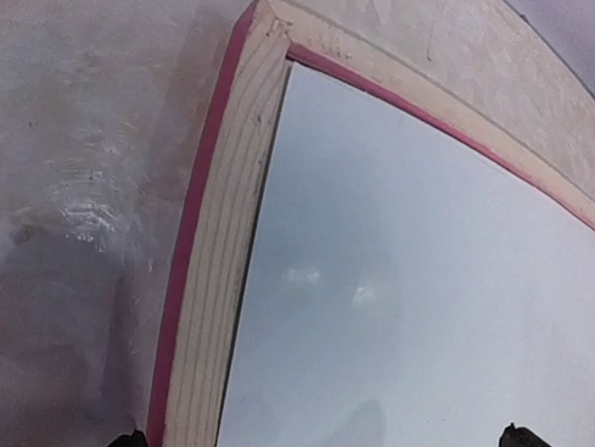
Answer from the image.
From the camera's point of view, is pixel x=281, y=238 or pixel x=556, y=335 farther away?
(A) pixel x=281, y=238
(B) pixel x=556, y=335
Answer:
B
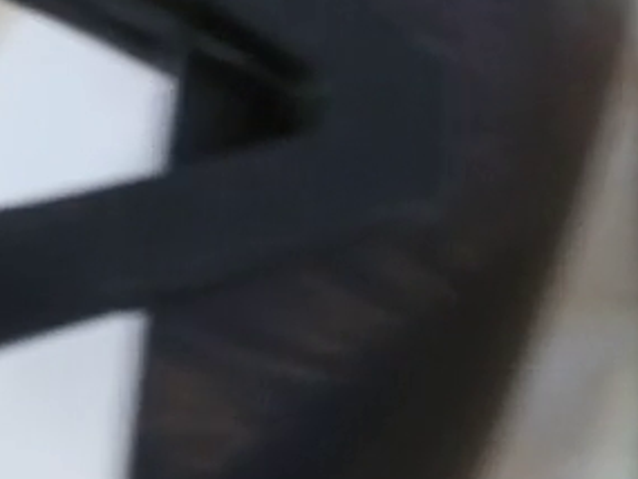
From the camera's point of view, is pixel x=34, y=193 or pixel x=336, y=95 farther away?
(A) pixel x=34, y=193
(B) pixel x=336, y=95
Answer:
A
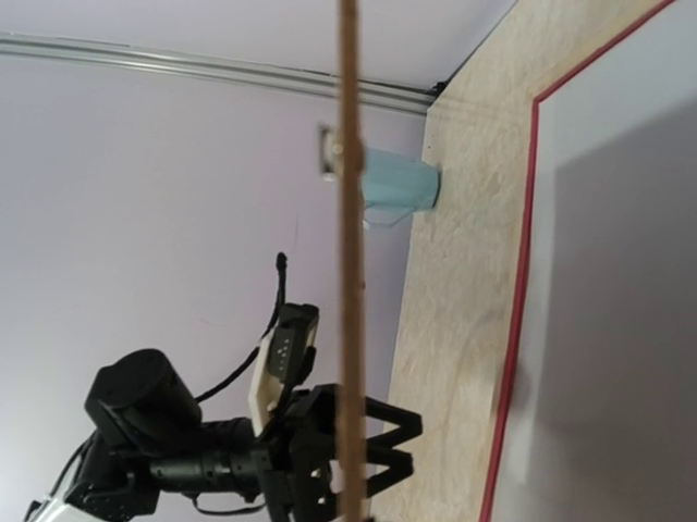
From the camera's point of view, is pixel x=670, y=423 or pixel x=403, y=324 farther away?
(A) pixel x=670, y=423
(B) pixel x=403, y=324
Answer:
B
